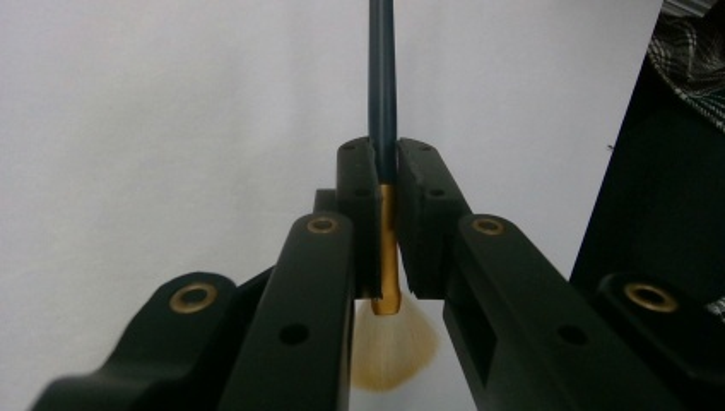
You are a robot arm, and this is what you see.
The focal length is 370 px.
Looking through the camera, the spot at pixel 341,65 is about nineteen centimetres away.
The direct distance between the spot at pixel 38,353 and the spot at pixel 418,91 works out to twenty centimetres.
The vector from the spot at pixel 235,180 to the spot at pixel 438,67 has a length of twelve centimetres.
